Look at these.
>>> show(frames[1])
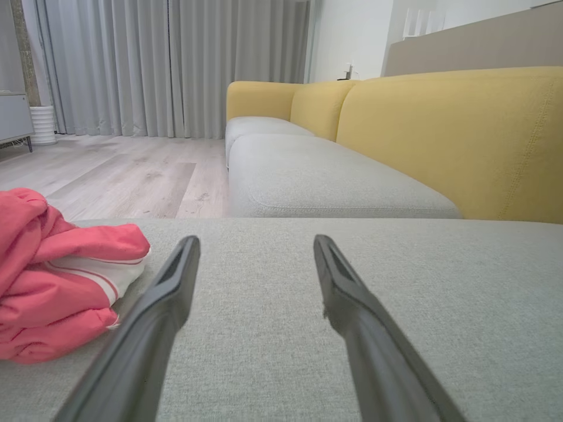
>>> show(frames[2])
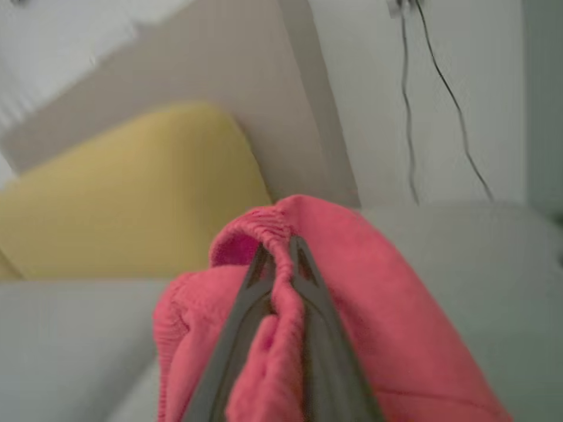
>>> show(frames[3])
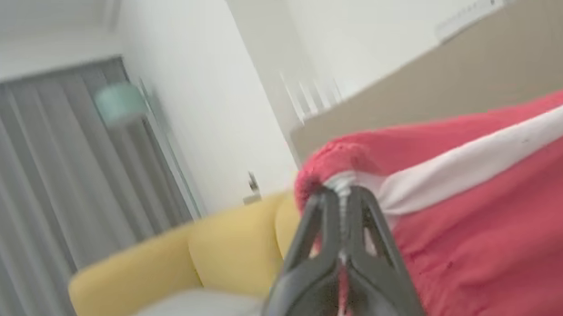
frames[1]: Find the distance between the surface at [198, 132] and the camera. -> 361.9 cm
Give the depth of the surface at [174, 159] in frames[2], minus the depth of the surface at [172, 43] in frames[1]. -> -262.7 cm
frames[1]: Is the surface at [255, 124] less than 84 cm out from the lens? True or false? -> false
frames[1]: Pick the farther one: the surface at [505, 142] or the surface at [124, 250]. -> the surface at [505, 142]
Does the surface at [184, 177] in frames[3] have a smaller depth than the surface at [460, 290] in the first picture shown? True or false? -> false
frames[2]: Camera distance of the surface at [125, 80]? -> 89.4 cm
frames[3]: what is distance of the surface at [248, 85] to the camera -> 199.6 cm
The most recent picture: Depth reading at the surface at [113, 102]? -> 308.6 cm
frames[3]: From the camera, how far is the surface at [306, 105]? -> 190.0 cm
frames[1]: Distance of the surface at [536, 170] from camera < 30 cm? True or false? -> false
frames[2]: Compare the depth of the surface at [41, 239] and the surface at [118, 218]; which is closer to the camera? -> the surface at [118, 218]
